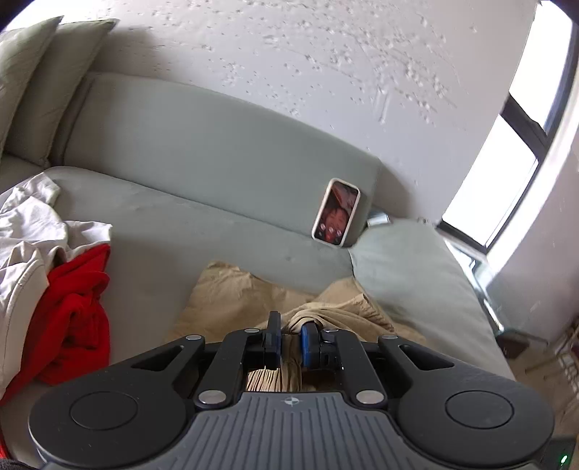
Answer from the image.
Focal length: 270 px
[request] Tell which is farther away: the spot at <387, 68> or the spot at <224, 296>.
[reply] spot at <387, 68>
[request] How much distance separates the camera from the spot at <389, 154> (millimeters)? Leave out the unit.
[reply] 748
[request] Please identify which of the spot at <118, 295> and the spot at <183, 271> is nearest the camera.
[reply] spot at <118, 295>
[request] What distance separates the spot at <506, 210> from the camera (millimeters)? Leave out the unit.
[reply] 974
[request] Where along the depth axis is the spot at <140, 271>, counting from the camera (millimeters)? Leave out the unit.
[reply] 338
